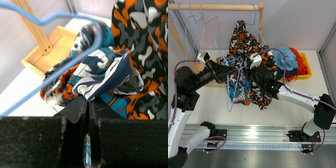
From where this photo was taken, how far away is the surface at x=58, y=24?
(A) 0.683 m
(B) 1.399 m
Answer: A
Q: distance between the surface at x=27, y=85 and the surface at x=2, y=21?
(A) 0.130 m
(B) 0.247 m
(C) 0.893 m
(D) 0.470 m
Answer: B
How far off is the surface at x=38, y=89 from whoever took this picture?
(A) 1.106 m
(B) 0.546 m
Answer: B
Is it the case that the surface at x=2, y=21 lies farther from the camera than the surface at x=10, y=82?
(A) Yes
(B) No
Answer: B
camera to the surface at x=27, y=85 distance pls
(A) 0.978 m
(B) 0.336 m
(C) 0.573 m
Answer: C
